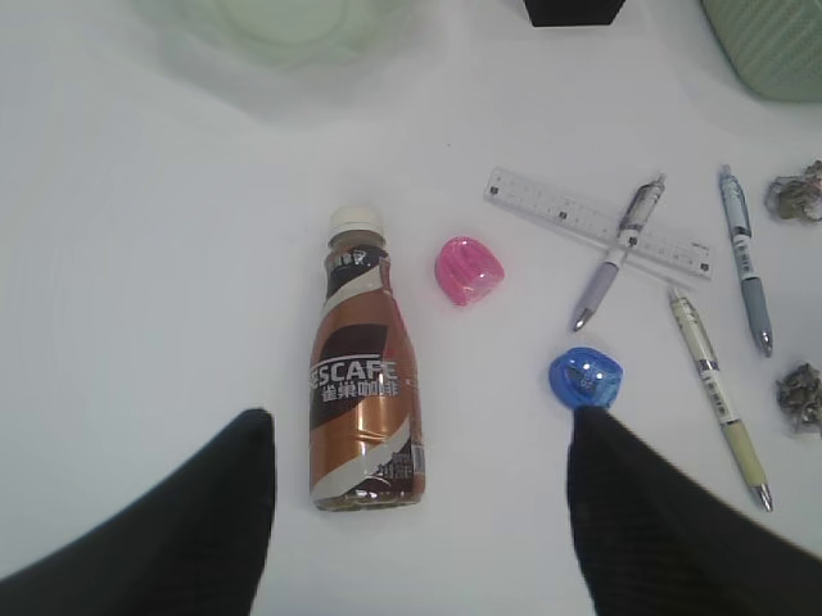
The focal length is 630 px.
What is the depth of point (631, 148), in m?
0.475
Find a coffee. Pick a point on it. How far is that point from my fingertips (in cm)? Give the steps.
Where the fingertips would meet: at (423, 453), depth ~ 12.0 cm
Coffee: at (366, 385), depth ~ 30.8 cm
Forward = object depth - fingertip depth = 30.8 - 12.0 = 18.8 cm
Right of the fingertips ~ -2.4 cm
Down from the fingertips ~ 1.6 cm
Straight-line distance = sqrt(forward**2 + right**2 + down**2) = sqrt(18.8**2 + (-2.4)**2 + 1.6**2) = 19.0 cm
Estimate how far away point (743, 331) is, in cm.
43.3
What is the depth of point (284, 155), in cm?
41.2
